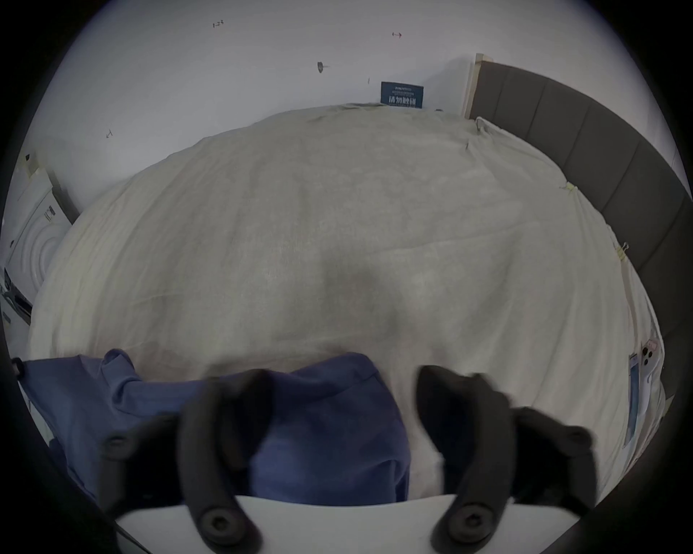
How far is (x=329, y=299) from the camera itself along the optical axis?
146mm

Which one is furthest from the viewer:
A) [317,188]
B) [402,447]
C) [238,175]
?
[238,175]

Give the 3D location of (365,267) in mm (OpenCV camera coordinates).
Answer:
(14, -8, 160)

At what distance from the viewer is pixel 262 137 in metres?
0.371

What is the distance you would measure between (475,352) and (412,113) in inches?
27.59

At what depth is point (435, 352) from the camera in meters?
0.122

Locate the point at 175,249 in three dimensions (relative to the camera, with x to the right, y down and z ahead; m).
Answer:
(-0.195, -0.032, 0.179)

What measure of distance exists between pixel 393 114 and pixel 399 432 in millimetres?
689

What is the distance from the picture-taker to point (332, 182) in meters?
0.229

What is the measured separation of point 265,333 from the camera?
132 mm

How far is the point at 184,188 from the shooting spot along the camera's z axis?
264mm

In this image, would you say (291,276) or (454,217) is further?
(454,217)

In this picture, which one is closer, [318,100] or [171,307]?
[171,307]

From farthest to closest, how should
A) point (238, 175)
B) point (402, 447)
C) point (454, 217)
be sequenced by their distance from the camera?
1. point (238, 175)
2. point (454, 217)
3. point (402, 447)

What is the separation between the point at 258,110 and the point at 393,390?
87.7cm

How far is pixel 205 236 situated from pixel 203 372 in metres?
0.143

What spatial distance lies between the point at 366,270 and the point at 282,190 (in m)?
0.151

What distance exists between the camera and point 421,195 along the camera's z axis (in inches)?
8.39

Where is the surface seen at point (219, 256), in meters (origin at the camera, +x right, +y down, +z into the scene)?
(-0.120, -0.020, 0.170)

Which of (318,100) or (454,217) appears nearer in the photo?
(454,217)

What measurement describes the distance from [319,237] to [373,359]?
11.2 centimetres

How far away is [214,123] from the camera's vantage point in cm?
52.3

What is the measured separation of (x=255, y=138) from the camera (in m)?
0.379
